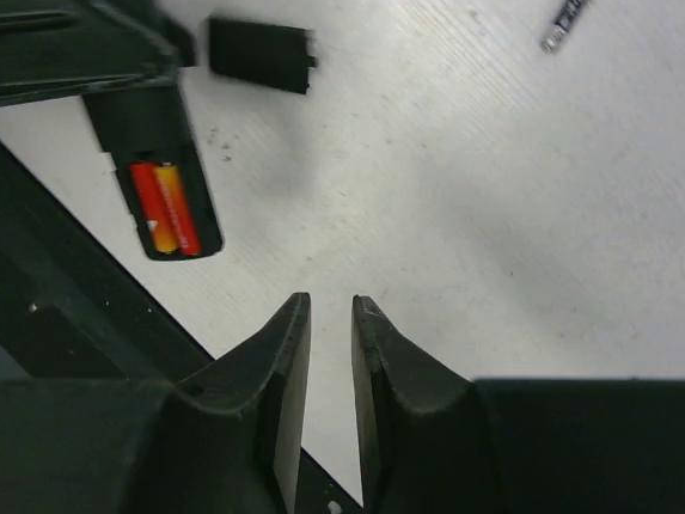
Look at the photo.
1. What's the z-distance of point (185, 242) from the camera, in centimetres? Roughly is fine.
21 cm
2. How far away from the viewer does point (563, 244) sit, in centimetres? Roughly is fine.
27 cm
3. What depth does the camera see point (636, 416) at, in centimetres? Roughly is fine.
3 cm
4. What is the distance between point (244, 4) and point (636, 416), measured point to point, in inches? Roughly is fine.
11 in
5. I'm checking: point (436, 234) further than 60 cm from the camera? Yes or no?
no
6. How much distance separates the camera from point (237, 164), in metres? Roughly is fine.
0.29 m
